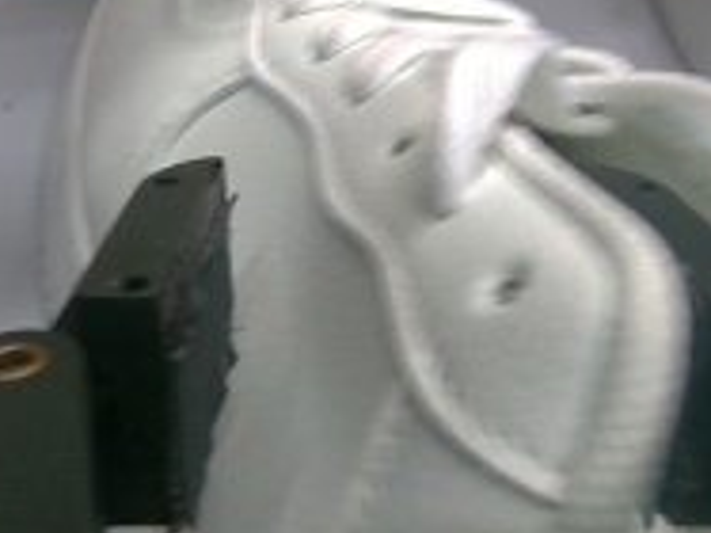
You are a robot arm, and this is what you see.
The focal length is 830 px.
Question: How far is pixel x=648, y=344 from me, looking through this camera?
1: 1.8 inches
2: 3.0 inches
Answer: 2

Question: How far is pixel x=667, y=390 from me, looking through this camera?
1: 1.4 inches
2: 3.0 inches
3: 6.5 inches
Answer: 2

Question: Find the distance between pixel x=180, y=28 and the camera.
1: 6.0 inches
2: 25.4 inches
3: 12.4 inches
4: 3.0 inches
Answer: 1

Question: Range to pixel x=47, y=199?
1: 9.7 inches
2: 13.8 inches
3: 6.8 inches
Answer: 3

